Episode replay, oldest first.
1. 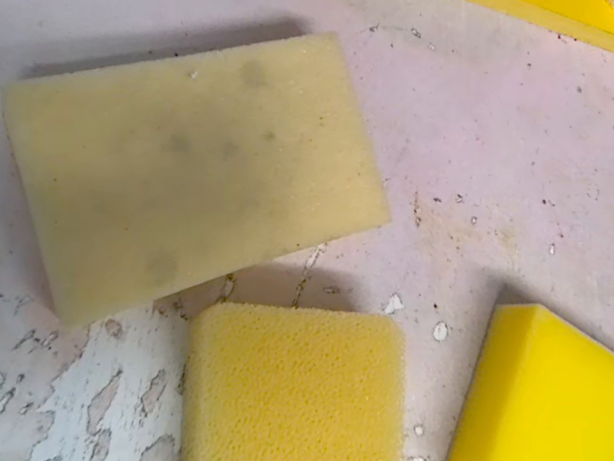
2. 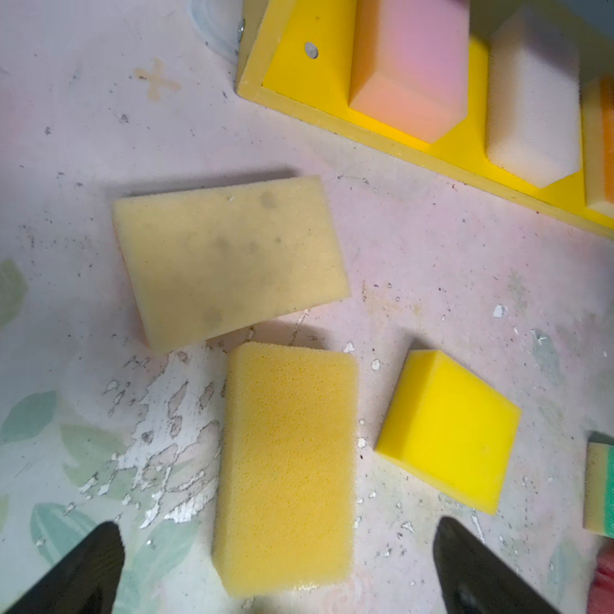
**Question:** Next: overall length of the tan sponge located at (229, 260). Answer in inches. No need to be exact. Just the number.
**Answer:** 4

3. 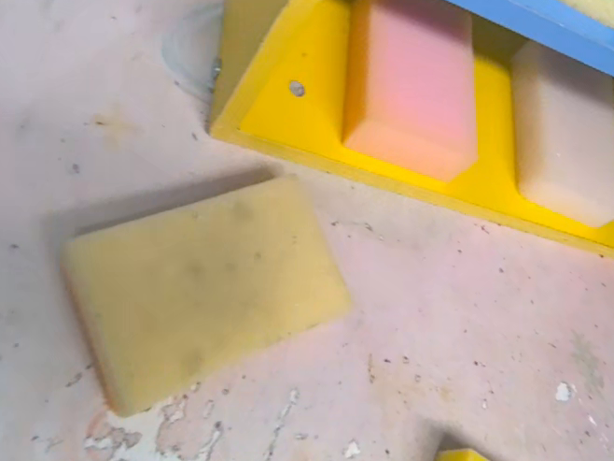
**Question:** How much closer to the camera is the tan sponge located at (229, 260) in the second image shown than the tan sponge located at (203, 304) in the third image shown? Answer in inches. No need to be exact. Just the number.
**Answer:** 4

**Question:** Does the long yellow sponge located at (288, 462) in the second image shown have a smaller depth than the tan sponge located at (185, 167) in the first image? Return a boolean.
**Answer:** true

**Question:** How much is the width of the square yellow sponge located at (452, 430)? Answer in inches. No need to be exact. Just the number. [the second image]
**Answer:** 4

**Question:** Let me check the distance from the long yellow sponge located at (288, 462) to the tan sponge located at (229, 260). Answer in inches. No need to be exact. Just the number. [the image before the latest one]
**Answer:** 4

